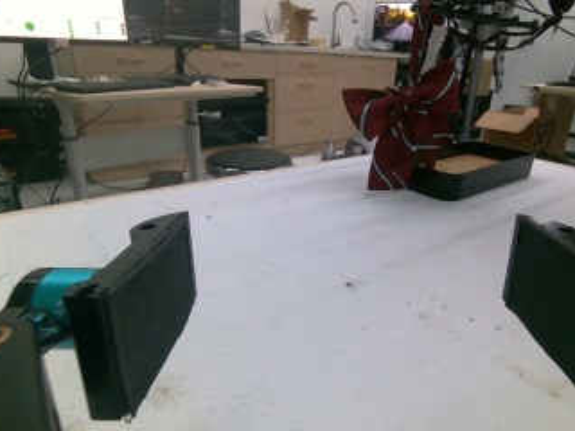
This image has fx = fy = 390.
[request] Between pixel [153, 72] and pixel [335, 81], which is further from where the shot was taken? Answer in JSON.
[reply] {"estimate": "pixel [335, 81]"}
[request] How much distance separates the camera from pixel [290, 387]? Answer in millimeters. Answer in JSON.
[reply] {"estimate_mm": 169}
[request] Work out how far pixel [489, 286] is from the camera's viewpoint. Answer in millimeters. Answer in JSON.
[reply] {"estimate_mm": 246}
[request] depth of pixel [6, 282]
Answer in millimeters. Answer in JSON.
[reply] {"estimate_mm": 245}
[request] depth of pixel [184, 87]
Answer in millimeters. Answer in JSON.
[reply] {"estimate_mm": 1594}
